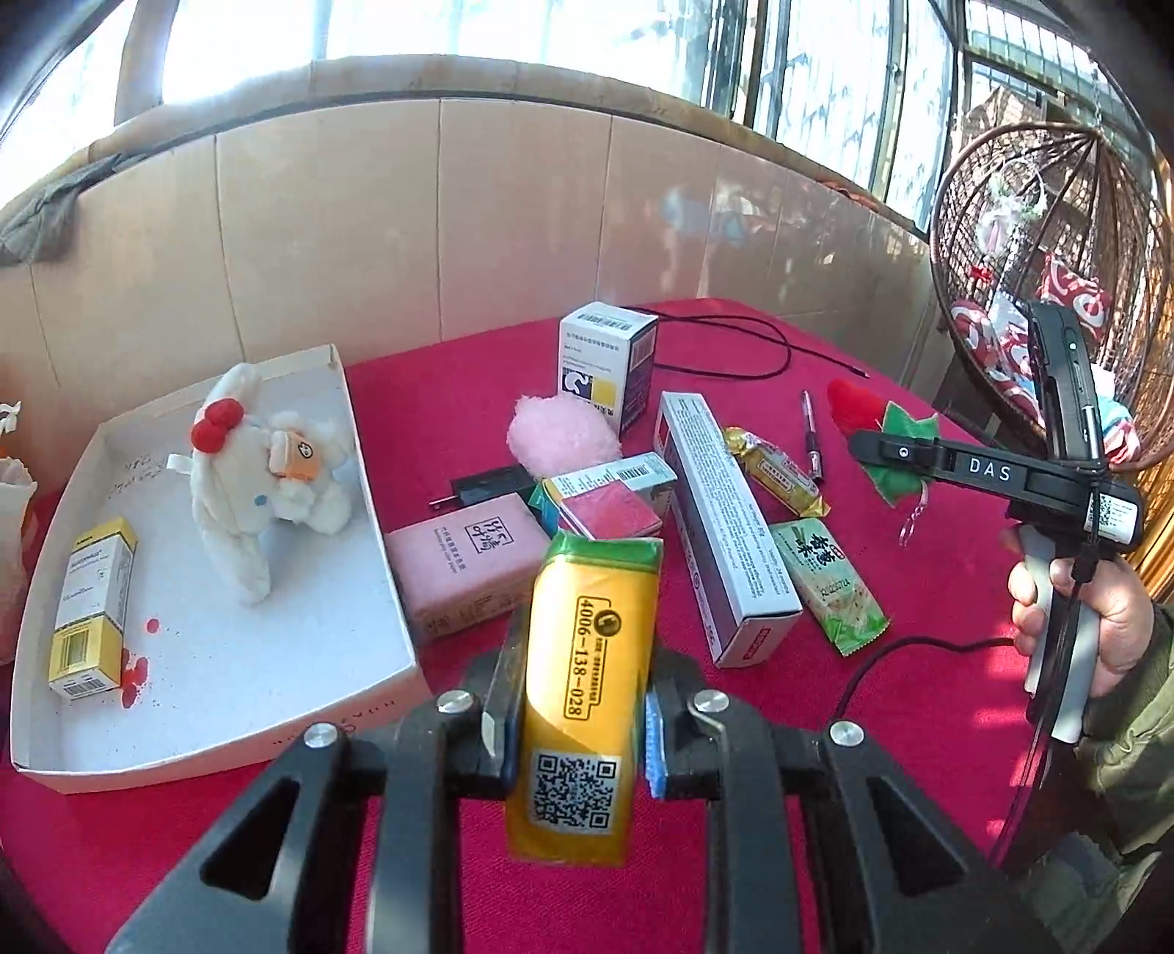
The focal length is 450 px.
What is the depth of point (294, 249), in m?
0.279
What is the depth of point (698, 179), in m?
0.480
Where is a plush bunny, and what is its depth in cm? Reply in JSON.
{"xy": [257, 470], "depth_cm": 17.8}
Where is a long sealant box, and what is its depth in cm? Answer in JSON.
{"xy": [723, 513], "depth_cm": 20.8}
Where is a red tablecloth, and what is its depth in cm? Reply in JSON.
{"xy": [916, 696], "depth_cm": 17.5}
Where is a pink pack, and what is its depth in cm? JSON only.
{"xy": [469, 566], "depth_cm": 19.1}
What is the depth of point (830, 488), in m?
0.299
